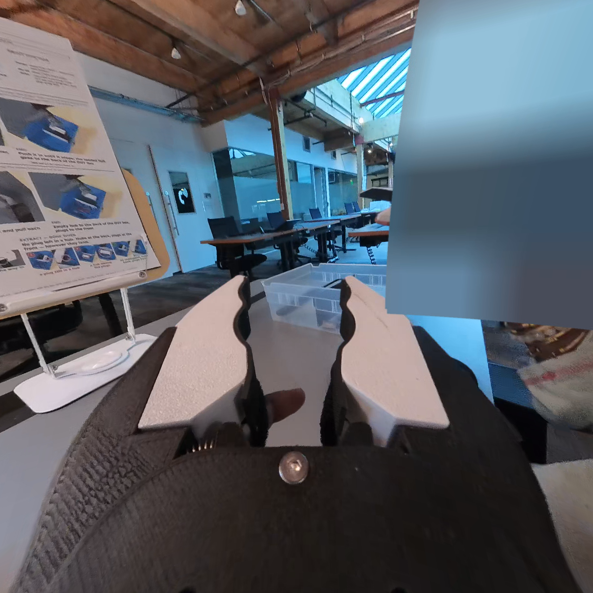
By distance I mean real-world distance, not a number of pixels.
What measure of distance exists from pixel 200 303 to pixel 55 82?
0.628m

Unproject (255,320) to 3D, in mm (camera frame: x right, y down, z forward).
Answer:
(-102, 61, 627)

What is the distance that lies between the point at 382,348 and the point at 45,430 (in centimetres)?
47.2

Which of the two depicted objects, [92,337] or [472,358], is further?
[92,337]

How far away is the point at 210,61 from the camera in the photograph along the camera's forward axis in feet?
13.492

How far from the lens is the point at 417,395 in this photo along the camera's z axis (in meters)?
0.067

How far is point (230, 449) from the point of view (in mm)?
53

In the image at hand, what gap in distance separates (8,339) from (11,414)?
1.292 meters

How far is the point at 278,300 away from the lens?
0.573 m

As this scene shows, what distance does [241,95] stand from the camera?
4653 millimetres

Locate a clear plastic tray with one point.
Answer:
(298, 301)

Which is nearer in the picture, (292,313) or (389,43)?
(292,313)

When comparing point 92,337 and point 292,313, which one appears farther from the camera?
point 92,337

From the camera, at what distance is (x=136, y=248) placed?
501 mm

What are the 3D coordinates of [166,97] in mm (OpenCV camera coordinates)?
(-2373, -3634, 4535)

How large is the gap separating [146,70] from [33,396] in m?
5.241

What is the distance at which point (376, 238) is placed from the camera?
194.8cm

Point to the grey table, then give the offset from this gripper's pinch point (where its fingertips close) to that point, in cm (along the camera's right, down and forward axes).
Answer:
[288, 353], offset (-1.3, 11.4, 31.4)

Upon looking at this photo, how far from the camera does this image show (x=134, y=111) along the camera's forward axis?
4238 mm
